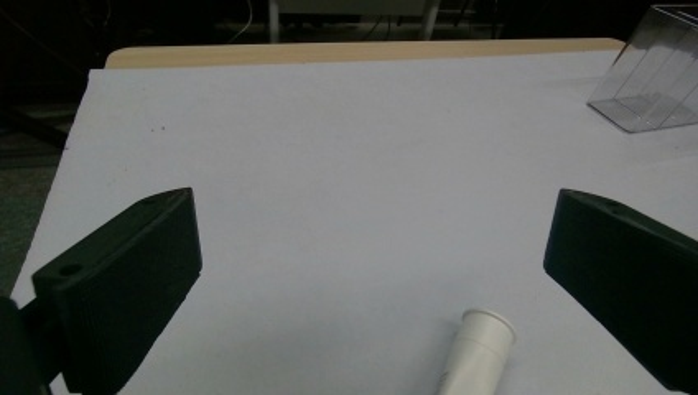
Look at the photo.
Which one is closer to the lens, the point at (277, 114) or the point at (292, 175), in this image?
point at (292, 175)
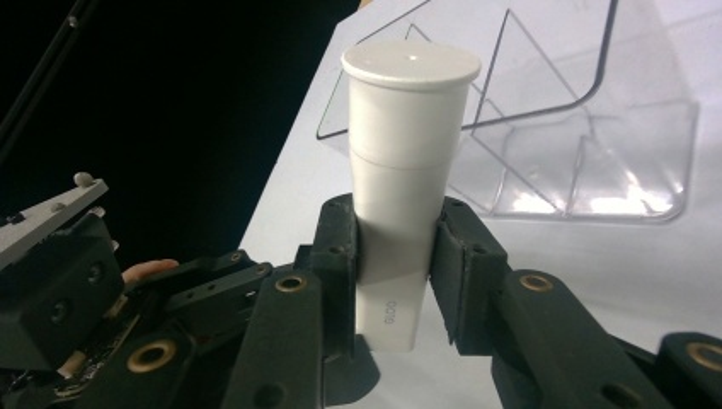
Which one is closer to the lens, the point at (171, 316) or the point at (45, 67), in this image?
point at (171, 316)
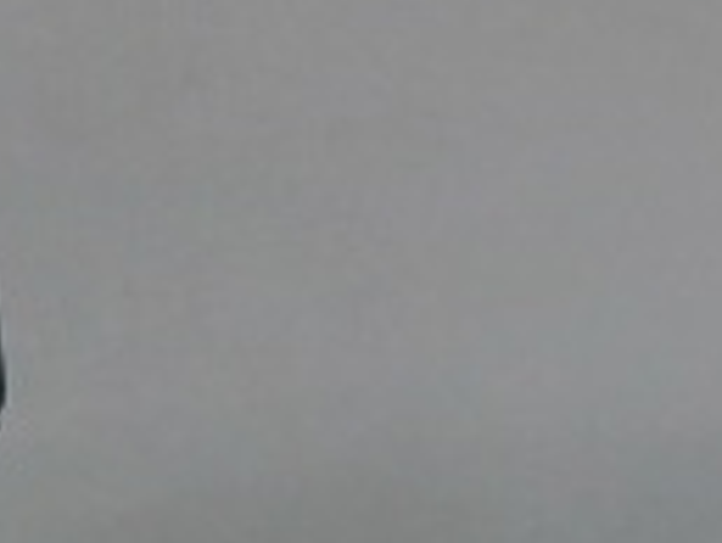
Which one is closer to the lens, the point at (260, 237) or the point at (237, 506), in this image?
point at (237, 506)
